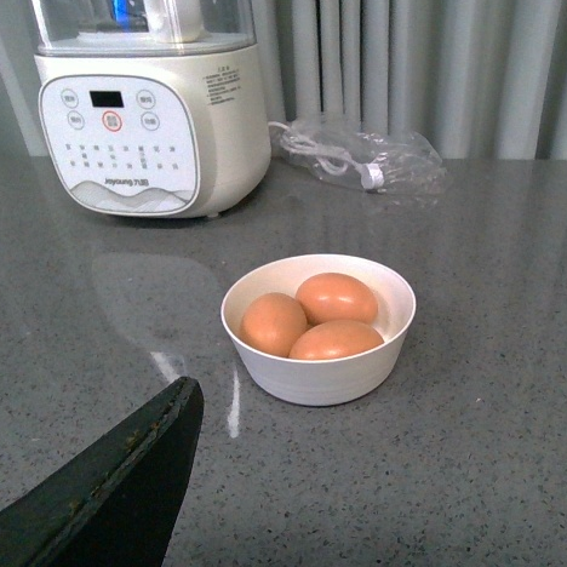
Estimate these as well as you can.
required lateral move for the white bowl near (328, 382) = Left.
remaining gripper advance to the white bowl near (328, 382) = 12cm.
